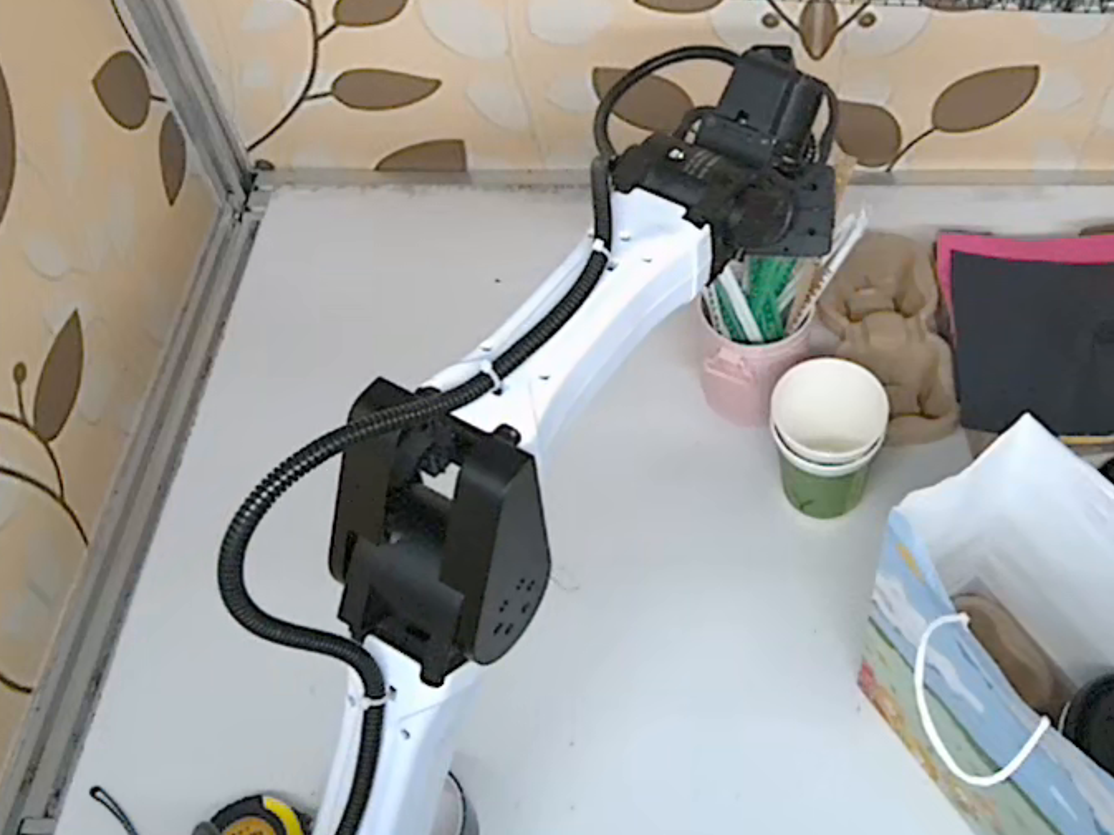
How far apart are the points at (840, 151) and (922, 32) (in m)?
0.164
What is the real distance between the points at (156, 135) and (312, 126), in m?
0.141
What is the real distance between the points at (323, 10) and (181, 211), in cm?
25.1
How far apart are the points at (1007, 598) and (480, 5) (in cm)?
68.2
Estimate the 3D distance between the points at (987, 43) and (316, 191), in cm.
67.6
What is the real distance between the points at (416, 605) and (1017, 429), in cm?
36.1
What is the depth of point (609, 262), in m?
0.634
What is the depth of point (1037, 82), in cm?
117.6
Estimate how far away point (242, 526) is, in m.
0.494
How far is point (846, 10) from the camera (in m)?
1.117
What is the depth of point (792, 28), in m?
1.129
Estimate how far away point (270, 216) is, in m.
1.216
